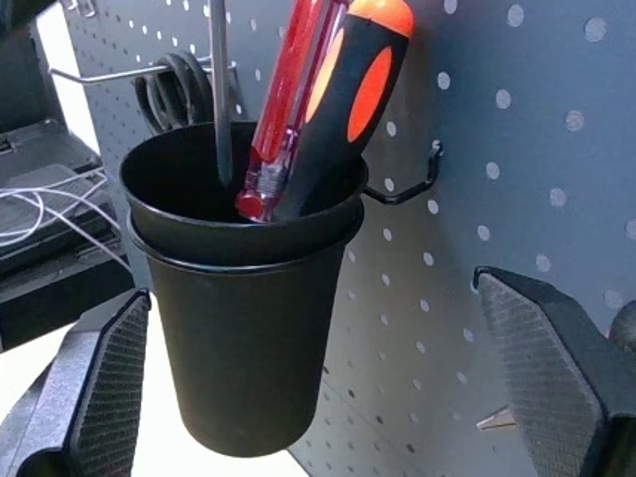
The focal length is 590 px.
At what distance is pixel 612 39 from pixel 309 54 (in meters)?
0.09

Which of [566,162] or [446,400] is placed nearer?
[566,162]

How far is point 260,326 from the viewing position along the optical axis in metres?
0.20

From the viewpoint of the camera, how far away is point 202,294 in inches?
7.63

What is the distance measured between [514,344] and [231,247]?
96 millimetres

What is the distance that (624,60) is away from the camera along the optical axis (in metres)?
0.17

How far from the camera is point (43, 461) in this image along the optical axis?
7.6 centimetres

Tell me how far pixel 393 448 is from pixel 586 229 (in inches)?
7.66

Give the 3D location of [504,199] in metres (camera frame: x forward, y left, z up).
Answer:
(0.210, -0.065, 0.013)

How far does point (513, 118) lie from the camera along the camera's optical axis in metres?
0.20

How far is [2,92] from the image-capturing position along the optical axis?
53.87 inches

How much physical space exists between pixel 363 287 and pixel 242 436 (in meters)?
0.10

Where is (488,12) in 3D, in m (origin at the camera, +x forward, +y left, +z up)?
(0.191, -0.053, 0.071)

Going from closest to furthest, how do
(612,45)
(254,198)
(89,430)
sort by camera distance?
(89,430) → (612,45) → (254,198)

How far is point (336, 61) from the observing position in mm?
193

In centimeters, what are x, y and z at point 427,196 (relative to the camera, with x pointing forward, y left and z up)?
(23.9, -4.3, 1.6)

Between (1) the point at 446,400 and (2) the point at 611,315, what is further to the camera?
(1) the point at 446,400

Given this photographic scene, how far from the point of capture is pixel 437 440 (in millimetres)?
296

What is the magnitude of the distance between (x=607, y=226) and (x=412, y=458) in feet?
0.62

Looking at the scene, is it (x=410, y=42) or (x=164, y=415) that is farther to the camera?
(x=164, y=415)

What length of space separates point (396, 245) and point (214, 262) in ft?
0.34

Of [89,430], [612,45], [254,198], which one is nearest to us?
[89,430]

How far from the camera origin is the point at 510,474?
0.855 feet
